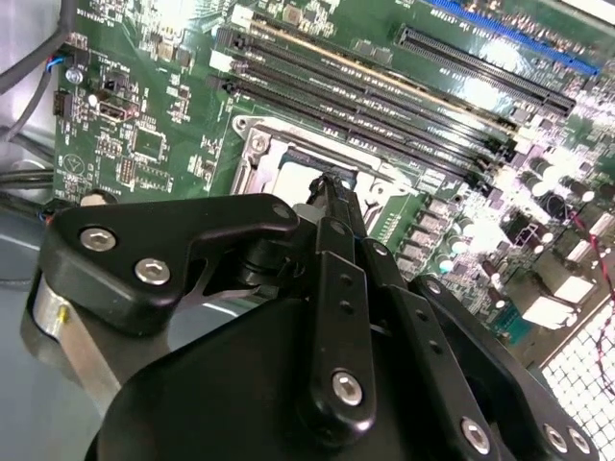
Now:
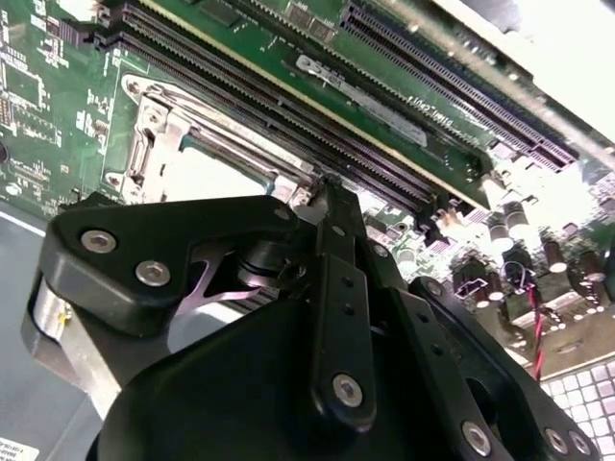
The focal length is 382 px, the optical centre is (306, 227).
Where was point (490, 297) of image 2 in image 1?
[543, 240]
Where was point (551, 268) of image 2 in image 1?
[584, 199]
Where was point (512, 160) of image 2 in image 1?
[529, 121]
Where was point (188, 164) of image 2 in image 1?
[286, 177]
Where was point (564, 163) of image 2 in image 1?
[567, 108]
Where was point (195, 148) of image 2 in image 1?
[292, 162]
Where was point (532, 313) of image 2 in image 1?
[583, 241]
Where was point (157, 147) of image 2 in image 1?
[260, 168]
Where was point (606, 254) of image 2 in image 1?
out of view
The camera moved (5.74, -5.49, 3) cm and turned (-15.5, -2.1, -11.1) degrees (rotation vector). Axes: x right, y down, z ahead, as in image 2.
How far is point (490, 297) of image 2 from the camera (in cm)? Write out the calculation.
In image 1: (543, 240)
Lens distortion: small
With the camera's turn undone = (543, 240) rotated by (15.5, 2.1, 11.1) degrees = (569, 184)
Shift in y = 184 − 297 = -113 px
Pixels from centre = 184 − 227 = -43 px
Depth = (focal length × move down − pixels from centre × move ahead) ÷ shift = (382 × (-5.49) − (-43) × 3) ÷ (-113) = (-2097.18 − (-129)) ÷ (-113) = -1968.18 ÷ (-113) = 17.4 cm
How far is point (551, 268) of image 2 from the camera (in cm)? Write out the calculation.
In image 1: (584, 199)
Lens distortion: small
With the camera's turn undone = (584, 199) rotated by (15.5, 2.1, 11.1) degrees = (628, 150)
Shift in y = 150 − 268 = -118 px
Pixels from centre = 150 − 227 = -77 px
Depth = (focal length × move down − pixels from centre × move ahead) ÷ shift = (382 × (-5.49) − (-77) × 3) ÷ (-118) = (-2097.18 − (-231)) ÷ (-118) = -1866.18 ÷ (-118) = 15.8 cm
